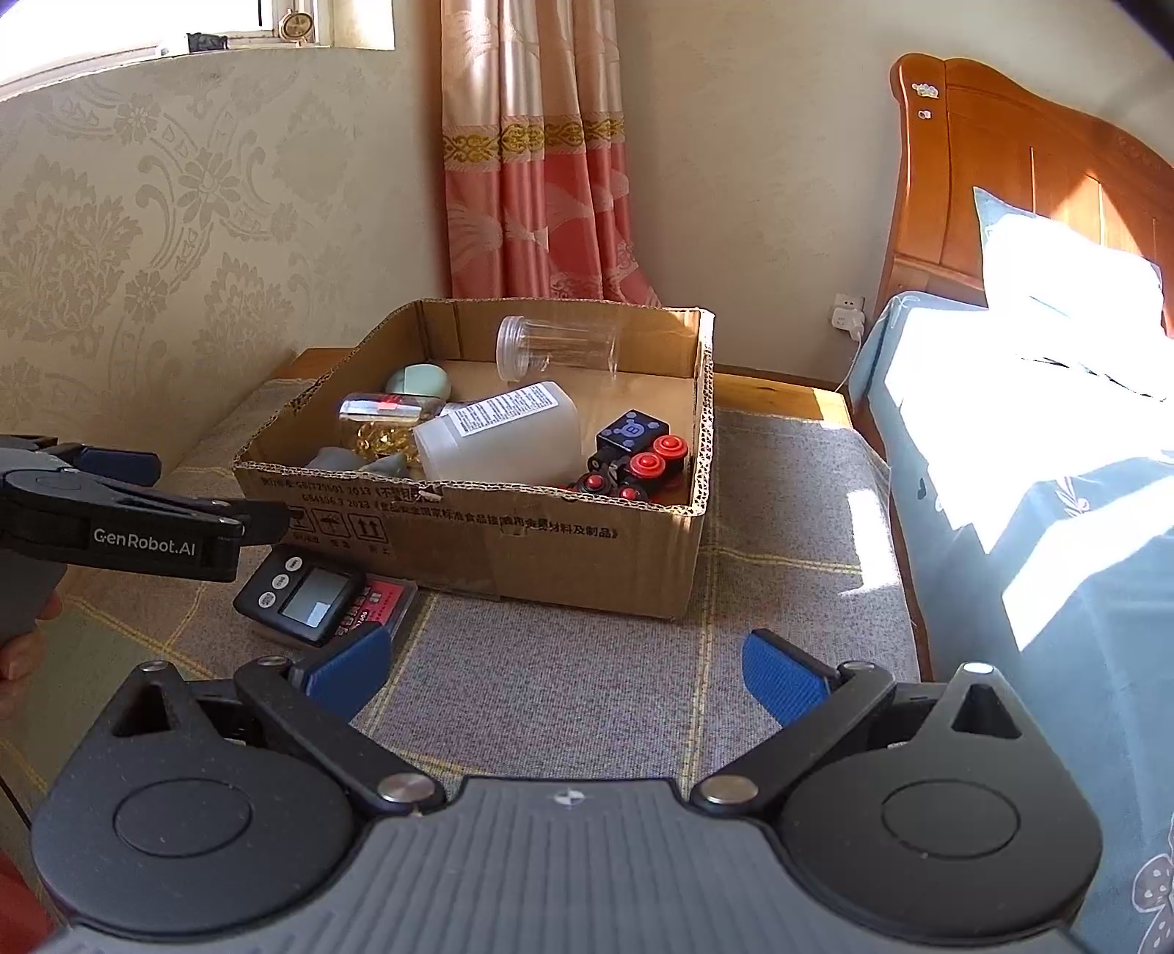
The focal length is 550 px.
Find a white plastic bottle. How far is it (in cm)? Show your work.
Position in the image: (519, 435)
Edge pixels: (421, 465), (579, 427)
Span in the image = sqrt((579 - 421)**2 + (465 - 427)**2) = 163 px
Real span ~ 8.6 cm
Distance from the camera = focal length * real span / span in the image = 550 * 8.6 / 163 = 29.0 cm
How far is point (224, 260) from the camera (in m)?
0.414
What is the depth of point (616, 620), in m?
0.281
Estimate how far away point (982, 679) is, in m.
0.070
